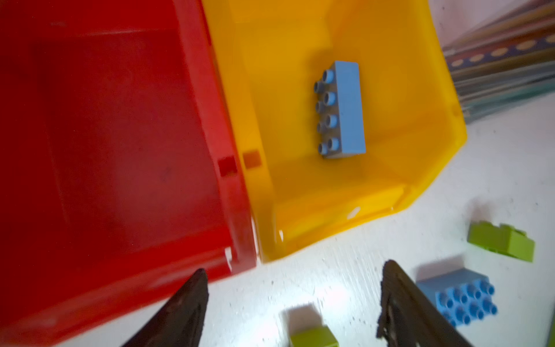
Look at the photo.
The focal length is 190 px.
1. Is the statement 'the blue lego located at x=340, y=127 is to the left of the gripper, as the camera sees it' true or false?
false
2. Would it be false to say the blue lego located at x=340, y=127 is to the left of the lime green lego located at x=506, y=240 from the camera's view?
no
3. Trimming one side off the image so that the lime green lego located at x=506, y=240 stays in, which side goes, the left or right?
left
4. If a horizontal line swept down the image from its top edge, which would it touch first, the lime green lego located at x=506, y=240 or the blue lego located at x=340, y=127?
the blue lego
